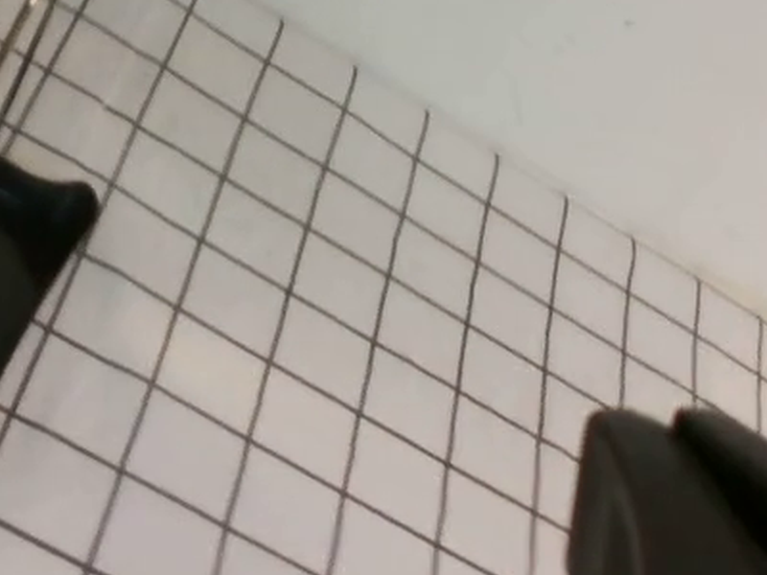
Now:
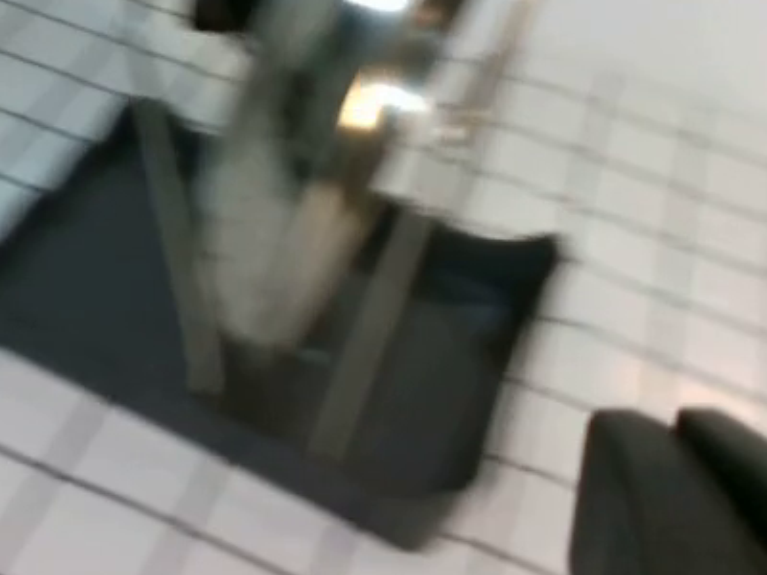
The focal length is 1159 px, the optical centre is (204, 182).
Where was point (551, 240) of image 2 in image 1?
[86, 187]
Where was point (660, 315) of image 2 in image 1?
[178, 255]
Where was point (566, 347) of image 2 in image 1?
[78, 285]
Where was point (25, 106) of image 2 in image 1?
out of view
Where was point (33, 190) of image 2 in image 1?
out of view
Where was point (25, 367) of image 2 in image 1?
out of view
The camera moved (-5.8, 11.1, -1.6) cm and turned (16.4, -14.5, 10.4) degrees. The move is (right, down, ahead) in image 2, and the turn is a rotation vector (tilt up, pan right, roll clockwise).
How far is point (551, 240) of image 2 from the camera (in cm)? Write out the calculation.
Same point in image 1: (86, 187)
Lens distortion: small
Without the rotation = (86, 187) rotated by (-16.4, 14.5, -10.4) degrees = (417, 525)
Disparity in y = 525 − 240 = 285 px
Pixels from centre = 525 − 182 = 343 px
Depth = (focal length × move down − pixels from centre × move ahead) / disparity = (1159 × 11.1 − 343 × (-1.6)) / 285 = (12864.9 − (-548.8)) / 285 = 13413.7 / 285 = 47.1 cm
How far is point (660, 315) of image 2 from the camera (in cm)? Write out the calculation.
Same point in image 1: (178, 255)
Lens distortion: small
Without the rotation = (178, 255) rotated by (-16.4, 14.5, -10.4) degrees = (532, 587)
Disparity in y = 587 − 315 = 272 px
Pixels from centre = 587 − 182 = 405 px
Depth = (focal length × move down − pixels from centre × move ahead) / disparity = (1159 × 11.1 − 405 × (-1.6)) / 272 = (12864.9 − (-648)) / 272 = 13512.9 / 272 = 49.7 cm
